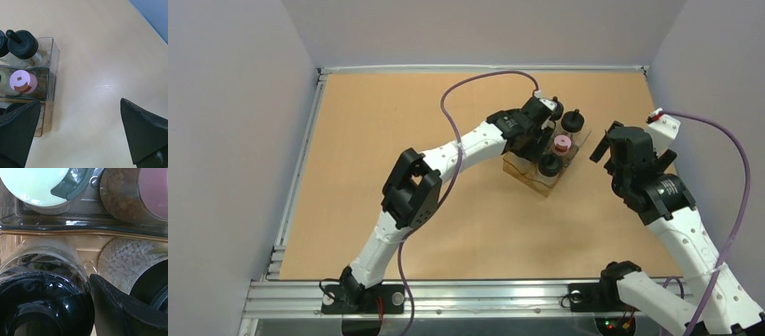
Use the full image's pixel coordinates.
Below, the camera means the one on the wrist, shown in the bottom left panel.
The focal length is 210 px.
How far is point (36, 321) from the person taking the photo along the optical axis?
0.089 m

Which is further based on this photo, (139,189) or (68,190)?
(139,189)

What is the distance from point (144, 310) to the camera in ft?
0.287

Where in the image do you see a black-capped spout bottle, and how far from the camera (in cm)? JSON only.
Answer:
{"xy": [37, 285], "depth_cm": 10.5}

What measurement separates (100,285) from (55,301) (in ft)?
0.097

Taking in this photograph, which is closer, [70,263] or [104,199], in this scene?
[70,263]

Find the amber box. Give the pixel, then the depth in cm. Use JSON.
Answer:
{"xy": [6, 242], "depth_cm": 14.8}

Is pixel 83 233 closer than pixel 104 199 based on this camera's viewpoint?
Yes

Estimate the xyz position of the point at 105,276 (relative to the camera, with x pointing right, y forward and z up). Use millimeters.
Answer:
(19, 195, -22)

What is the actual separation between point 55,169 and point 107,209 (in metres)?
0.110

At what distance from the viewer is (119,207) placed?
0.579 ft

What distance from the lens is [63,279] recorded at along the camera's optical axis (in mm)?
109

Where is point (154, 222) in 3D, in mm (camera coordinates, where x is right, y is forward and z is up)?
(48, 157, 21)

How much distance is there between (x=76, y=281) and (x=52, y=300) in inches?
0.70

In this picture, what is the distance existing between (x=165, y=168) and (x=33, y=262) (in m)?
0.081

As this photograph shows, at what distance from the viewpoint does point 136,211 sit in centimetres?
15.8

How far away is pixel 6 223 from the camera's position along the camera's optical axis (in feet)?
0.471

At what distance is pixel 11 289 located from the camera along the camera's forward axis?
105 millimetres

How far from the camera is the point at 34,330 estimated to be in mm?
82
